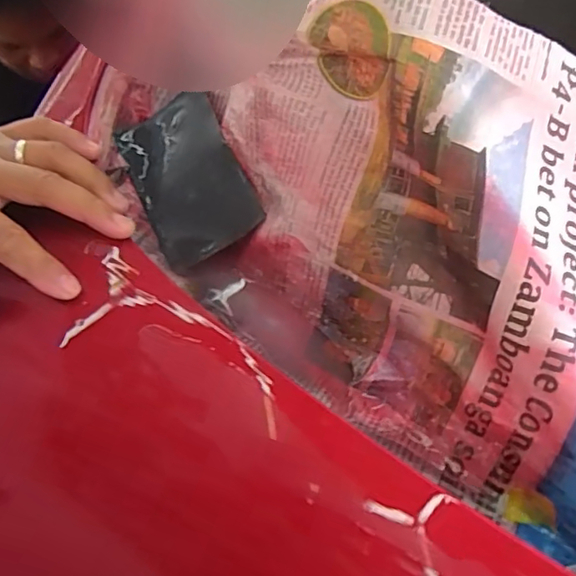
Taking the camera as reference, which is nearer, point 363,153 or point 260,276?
point 363,153

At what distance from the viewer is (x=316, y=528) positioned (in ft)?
0.86

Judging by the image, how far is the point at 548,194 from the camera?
0.873ft

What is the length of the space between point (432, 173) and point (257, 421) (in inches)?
5.94

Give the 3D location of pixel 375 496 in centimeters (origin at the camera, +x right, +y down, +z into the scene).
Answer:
(4.2, 10.1, 26.3)

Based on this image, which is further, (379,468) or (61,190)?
(61,190)

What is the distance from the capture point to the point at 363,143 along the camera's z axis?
29.2 cm

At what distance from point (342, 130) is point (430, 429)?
0.554 ft

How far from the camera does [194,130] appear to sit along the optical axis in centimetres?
36.5

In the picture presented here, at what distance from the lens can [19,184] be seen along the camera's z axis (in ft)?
1.02

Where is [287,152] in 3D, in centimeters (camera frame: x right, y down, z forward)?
(0.0, -7.5, 30.1)

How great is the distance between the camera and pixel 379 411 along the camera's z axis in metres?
0.30

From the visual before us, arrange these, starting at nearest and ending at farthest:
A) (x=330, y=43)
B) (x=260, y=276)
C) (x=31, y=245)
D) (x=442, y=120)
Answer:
(x=442, y=120), (x=330, y=43), (x=31, y=245), (x=260, y=276)

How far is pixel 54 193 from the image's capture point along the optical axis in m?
0.31

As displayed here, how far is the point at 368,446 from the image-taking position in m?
0.27

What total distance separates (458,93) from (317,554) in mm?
227

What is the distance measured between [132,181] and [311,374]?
0.18 m

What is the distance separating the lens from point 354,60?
28.2cm

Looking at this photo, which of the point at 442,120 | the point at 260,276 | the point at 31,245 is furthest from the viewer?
the point at 260,276

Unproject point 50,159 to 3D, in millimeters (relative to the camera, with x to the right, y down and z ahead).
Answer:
(-143, -77, 327)

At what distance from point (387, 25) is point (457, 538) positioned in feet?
0.80

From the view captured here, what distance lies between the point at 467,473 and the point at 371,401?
0.204 feet

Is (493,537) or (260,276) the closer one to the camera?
(493,537)
